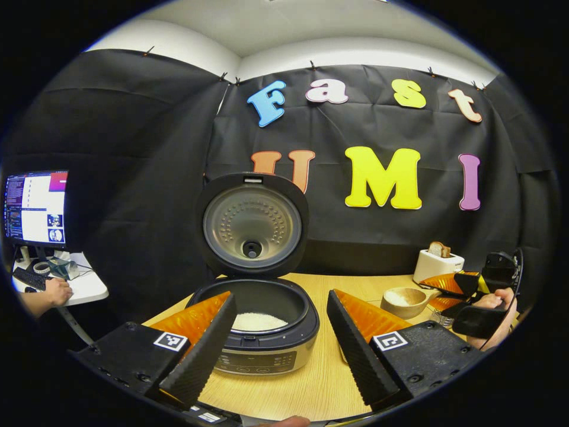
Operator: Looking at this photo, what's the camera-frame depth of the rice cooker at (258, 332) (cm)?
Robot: 19.2 centimetres
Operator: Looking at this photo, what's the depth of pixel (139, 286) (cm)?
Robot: 64.1 centimetres
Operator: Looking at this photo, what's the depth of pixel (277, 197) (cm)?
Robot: 33.3 centimetres
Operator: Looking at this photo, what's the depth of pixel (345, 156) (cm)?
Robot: 73.6 centimetres
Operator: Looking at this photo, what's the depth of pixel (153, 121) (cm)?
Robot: 63.4 centimetres
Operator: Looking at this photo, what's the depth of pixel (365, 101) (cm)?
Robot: 68.4 centimetres
